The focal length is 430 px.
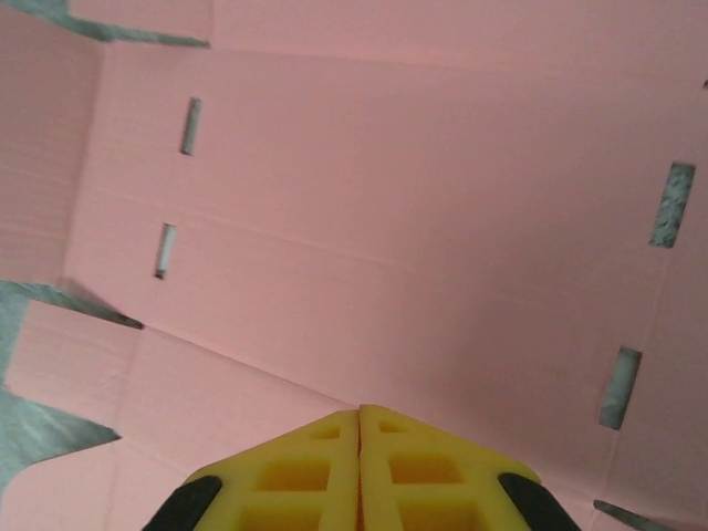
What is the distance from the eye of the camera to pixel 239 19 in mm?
146

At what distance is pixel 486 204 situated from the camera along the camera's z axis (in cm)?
11.7

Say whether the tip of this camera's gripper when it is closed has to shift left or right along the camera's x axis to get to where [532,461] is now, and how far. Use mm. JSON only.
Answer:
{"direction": "right", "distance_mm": 45}

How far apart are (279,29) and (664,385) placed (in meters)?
0.150

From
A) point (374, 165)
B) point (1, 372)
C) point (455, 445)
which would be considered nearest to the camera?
point (455, 445)

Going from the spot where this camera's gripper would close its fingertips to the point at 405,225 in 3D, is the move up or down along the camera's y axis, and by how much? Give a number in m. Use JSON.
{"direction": "up", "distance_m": 0.047}

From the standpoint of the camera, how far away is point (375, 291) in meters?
0.127

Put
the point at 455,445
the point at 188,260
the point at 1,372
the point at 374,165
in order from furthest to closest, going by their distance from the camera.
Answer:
the point at 1,372
the point at 188,260
the point at 374,165
the point at 455,445

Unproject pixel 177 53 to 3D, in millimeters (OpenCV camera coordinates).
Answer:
(-65, -77, 155)

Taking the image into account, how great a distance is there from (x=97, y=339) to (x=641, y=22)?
20.0 cm

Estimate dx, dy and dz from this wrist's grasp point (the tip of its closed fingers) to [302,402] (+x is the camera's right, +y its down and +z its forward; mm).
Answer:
(-18, 7, 41)

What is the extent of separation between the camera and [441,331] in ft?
0.394

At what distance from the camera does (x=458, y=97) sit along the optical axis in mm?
120

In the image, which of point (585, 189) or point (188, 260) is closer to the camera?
point (585, 189)

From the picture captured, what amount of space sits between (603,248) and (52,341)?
0.200m

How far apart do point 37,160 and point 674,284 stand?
0.220 meters

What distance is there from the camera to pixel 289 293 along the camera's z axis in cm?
13.7

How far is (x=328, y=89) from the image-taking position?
13.4cm

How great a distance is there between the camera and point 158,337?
0.509 feet

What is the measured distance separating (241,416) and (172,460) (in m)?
0.035

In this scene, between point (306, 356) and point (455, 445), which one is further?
point (306, 356)

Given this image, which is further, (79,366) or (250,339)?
(79,366)

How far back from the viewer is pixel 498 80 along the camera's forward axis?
0.381 feet

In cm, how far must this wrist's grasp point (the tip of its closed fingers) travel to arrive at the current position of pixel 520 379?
4.7

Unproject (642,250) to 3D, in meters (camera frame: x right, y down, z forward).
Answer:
(0.069, -0.004, 0.104)

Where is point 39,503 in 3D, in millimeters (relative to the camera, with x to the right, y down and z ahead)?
(-129, 97, 175)

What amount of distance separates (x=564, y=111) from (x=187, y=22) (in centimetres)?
13.1
